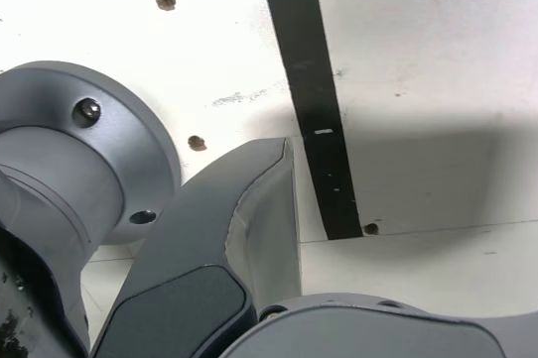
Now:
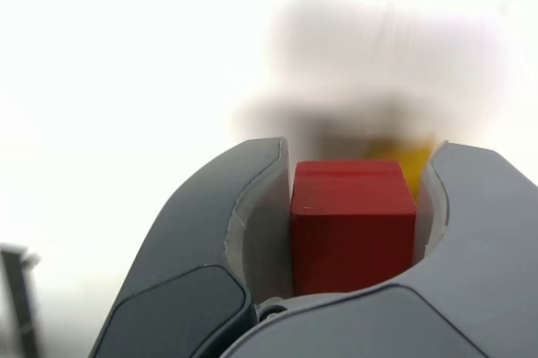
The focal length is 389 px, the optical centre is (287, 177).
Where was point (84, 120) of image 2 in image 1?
out of view
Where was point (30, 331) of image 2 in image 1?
[330, 137]
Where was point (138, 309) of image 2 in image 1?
on the gripper
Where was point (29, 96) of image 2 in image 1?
out of view
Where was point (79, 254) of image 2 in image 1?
out of view
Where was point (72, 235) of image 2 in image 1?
out of view
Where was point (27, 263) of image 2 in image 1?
out of view
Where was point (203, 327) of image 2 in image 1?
on the gripper
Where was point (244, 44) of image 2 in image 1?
out of view
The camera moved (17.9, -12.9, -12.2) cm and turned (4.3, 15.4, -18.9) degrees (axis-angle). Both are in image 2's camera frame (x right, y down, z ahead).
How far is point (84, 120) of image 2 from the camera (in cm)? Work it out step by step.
Match in image 1: out of view, so can't triangulate
Estimated depth ≈ 21.9 cm
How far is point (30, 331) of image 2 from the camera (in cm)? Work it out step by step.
Match in image 1: (330, 137)
Lens distortion: small
Corrected for the turn = (330, 137) rotated by (-4.3, -15.4, 18.9) degrees = (233, 165)
Shift in x = 233 - 30 = 203 px
Pixels from centre = 233 - 287 = -54 px
Depth = (focal length · move right - pixels from centre · move ahead) / shift = (389 · 17.9 - (-54) · (-12.2)) / 203 = (6963.1 - 658.8) / 203 = 6304.3 / 203 = 31.1 cm
